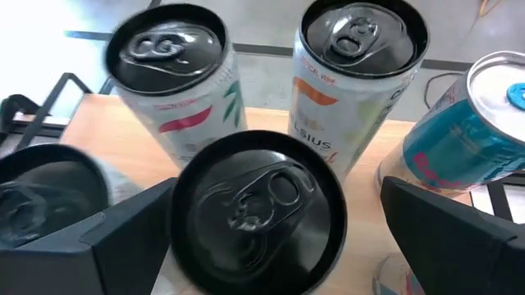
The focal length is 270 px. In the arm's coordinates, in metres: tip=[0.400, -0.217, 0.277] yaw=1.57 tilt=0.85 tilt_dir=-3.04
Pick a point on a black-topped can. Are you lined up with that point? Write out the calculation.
Black-topped can: at (258, 208)
Where the gripper would land, going straight down: (287, 192)
Error right in the picture ≈ -0.009 m
Error up in the picture ≈ -0.011 m
Picture right, in the arm's axes = (cos(yaw), sin(yaw)) = (cos(1.57), sin(1.57)) = (0.001, 1.000)
Picture up, in the arm's axes = (-sin(yaw), cos(yaw)) = (-1.000, 0.001)
Move = error right × picture right + error up × picture up = -0.009 × (0.001, 1.000) + (-0.011) × (-1.000, 0.001) = (0.011, -0.009) m
Target = tip + move = (0.400, -0.217) + (0.011, -0.009) = (0.411, -0.226) m
Length of the move = √(0.011² + (-0.009)²) = 0.014 m
Lined up (within 0.02 m)? 0.014 < 0.02, so yes
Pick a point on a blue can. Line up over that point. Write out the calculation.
Blue can: at (468, 123)
Where the gripper would land, going straight down: (287, 192)
Error right in the picture ≈ 0.084 m
Error up in the picture ≈ 0.032 m
Picture right, in the arm's axes = (cos(yaw), sin(yaw)) = (cos(1.57), sin(1.57)) = (0.001, 1.000)
Picture up, in the arm's axes = (-sin(yaw), cos(yaw)) = (-1.000, 0.001)
Move = error right × picture right + error up × picture up = 0.084 × (0.001, 1.000) + 0.032 × (-1.000, 0.001) = (-0.032, 0.084) m
Target = tip + move = (0.400, -0.217) + (-0.032, 0.084) = (0.368, -0.133) m
Length of the move = √((-0.032)² + 0.084²) = 0.090 m
Lined up before moving (within 0.02 m)? 0.090 ≥ 0.02, so no
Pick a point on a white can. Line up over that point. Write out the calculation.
White can: at (167, 74)
Where the gripper would land, going straight down: (287, 192)
Error right in the picture ≈ -0.045 m
Error up in the picture ≈ 0.042 m
Picture right, in the arm's axes = (cos(yaw), sin(yaw)) = (cos(1.57), sin(1.57)) = (0.001, 1.000)
Picture up, in the arm's axes = (-sin(yaw), cos(yaw)) = (-1.000, 0.001)
Move = error right × picture right + error up × picture up = -0.045 × (0.001, 1.000) + 0.042 × (-1.000, 0.001) = (-0.042, -0.045) m
Target = tip + move = (0.400, -0.217) + (-0.042, -0.045) = (0.358, -0.262) m
Length of the move = √((-0.042)² + (-0.045)²) = 0.062 m
Lined up before moving (within 0.02 m)? 0.062 ≥ 0.02, so no
